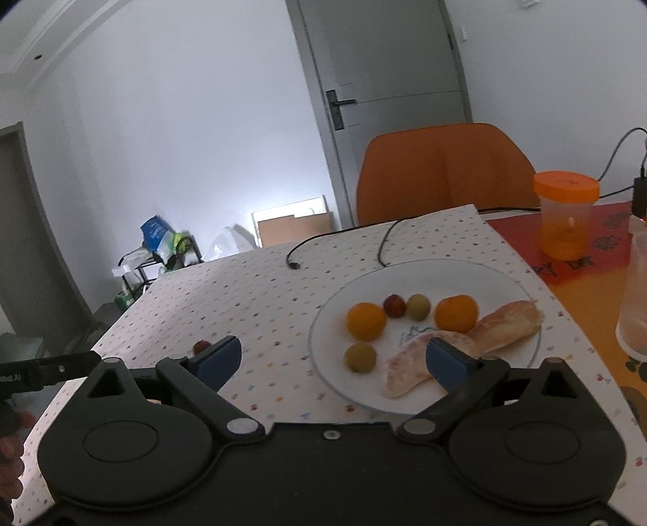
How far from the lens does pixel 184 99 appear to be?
150.3cm

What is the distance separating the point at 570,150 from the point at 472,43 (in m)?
0.833

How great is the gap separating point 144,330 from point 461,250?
0.518m

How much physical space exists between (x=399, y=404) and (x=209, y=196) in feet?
6.201

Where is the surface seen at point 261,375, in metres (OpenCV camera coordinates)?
(-0.073, 0.110, 0.288)

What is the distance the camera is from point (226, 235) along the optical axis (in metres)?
1.688

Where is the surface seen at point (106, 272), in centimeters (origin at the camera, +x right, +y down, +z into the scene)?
(-199.5, 4.3, 211.0)

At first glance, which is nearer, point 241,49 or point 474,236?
point 474,236

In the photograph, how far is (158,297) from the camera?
1.726 feet

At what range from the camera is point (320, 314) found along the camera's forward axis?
11.72 inches

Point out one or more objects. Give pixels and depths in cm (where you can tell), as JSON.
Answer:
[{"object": "black cable", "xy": [295, 265]}, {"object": "clear glass", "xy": [637, 300]}, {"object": "orange-lidded cup", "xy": [566, 219], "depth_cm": 30.1}, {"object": "loose red fruit", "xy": [201, 346]}, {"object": "white plate", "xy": [445, 279], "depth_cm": 32.0}, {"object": "orange chair", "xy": [441, 170], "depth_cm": 71.0}]

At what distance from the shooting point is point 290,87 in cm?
147.8

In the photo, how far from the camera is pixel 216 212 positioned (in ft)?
6.056

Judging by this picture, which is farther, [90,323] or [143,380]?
[90,323]

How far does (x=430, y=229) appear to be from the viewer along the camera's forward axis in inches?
19.41

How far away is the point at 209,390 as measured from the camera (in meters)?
0.069

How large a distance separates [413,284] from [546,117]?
3.277 feet

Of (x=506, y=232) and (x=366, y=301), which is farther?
(x=506, y=232)
